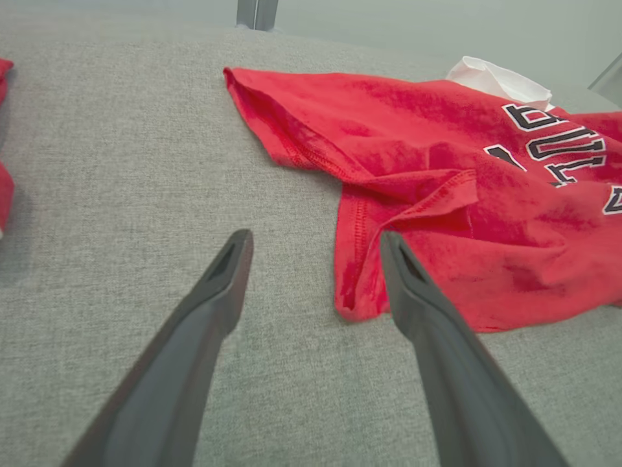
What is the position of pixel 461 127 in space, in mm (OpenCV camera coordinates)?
(133, -94, 277)

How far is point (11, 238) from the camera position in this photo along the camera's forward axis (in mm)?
146

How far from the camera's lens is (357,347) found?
165mm

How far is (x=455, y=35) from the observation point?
0.695m

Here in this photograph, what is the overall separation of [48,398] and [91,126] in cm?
15.5

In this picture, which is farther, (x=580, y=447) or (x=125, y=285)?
(x=580, y=447)

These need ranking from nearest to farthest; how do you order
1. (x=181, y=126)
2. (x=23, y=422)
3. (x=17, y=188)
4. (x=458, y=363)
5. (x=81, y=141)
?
(x=458, y=363) < (x=23, y=422) < (x=17, y=188) < (x=81, y=141) < (x=181, y=126)

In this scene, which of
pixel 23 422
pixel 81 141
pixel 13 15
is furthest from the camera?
pixel 13 15

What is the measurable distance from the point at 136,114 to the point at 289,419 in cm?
20.7

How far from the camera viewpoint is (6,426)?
0.375 ft

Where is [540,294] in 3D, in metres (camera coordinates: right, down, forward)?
(0.139, 0.037, 0.191)

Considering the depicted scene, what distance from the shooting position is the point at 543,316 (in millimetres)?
194

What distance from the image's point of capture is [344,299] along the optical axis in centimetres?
16.6

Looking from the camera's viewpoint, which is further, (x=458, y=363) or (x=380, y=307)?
(x=380, y=307)

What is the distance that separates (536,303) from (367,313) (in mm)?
114

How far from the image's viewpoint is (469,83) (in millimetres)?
310

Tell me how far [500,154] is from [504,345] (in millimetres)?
155

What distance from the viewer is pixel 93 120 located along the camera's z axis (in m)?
0.195

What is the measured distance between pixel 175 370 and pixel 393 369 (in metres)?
0.130

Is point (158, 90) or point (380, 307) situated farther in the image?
point (158, 90)

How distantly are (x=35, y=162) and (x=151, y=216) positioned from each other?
2.94 inches

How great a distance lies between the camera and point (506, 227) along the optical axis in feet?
0.630

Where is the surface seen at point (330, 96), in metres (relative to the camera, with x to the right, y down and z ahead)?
(0.016, -0.117, 0.267)
